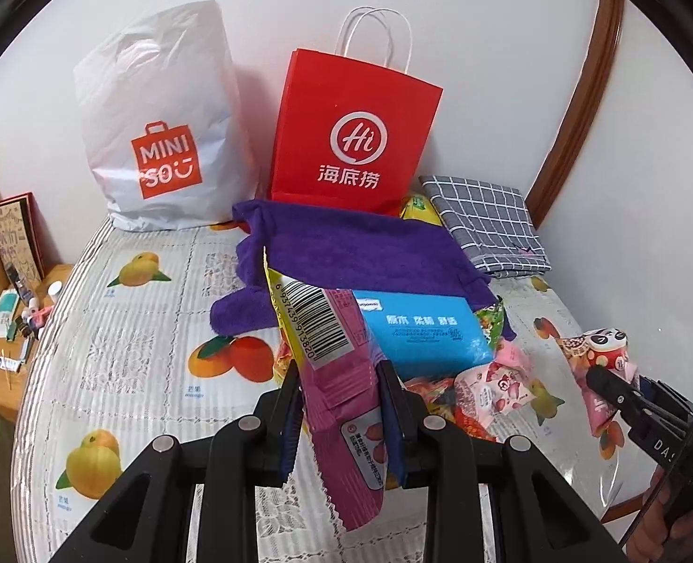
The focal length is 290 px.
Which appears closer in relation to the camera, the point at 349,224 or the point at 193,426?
the point at 193,426

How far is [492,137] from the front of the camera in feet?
1.78

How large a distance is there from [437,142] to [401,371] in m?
0.49

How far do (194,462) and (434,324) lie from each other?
0.24 m

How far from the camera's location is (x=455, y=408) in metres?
0.23

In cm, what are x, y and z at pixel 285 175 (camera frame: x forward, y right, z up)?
(40.4, -9.0, 15.9)

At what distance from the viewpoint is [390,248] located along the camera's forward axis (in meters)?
0.46

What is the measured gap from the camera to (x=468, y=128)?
0.52 m

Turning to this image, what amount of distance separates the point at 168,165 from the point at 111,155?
0.304 feet

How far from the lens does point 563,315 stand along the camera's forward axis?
47.0cm

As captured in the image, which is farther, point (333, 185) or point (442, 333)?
point (333, 185)

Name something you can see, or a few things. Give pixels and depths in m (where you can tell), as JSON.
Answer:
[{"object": "magenta snack packet", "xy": [340, 392], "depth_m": 0.094}, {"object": "pink packet", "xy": [598, 408]}, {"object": "red paper bag", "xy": [355, 132], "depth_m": 0.378}, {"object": "fruit-print tablecloth", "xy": [133, 344], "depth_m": 0.222}, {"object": "white plastic shopping bag", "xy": [161, 123], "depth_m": 0.258}]

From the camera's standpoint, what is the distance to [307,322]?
10.4 centimetres

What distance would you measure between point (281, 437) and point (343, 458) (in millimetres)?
28

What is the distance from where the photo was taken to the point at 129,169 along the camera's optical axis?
28.4cm

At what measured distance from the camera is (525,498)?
41 mm

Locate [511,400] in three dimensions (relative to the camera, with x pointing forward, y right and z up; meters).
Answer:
(0.269, 0.188, -0.131)

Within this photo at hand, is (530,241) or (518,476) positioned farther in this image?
(530,241)
